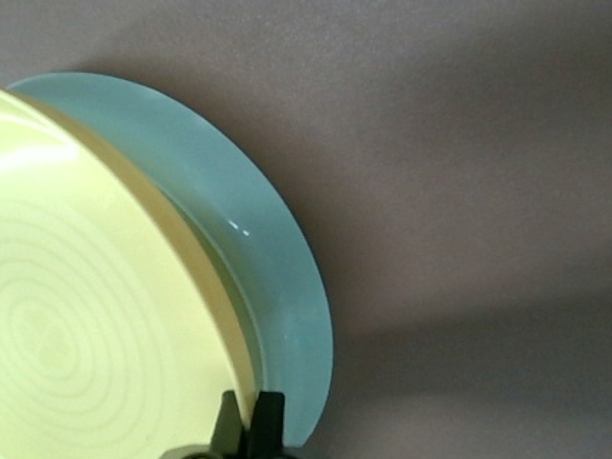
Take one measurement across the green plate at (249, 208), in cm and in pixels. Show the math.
Real size ~ 13.0 cm
Edge pixels: (92, 74), (331, 378)
Apparent size = sqrt((331 - 92)**2 + (378 - 74)**2) = 387 px
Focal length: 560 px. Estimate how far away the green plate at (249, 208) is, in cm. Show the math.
Distance = focal length * real size / apparent size = 560 * 13.0 / 387 = 18.8 cm
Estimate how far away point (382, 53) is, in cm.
14.9
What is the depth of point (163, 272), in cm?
15.6
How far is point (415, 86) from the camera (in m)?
0.149
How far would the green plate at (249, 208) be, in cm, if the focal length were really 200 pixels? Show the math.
Distance = focal length * real size / apparent size = 200 * 13.0 / 387 = 6.7 cm
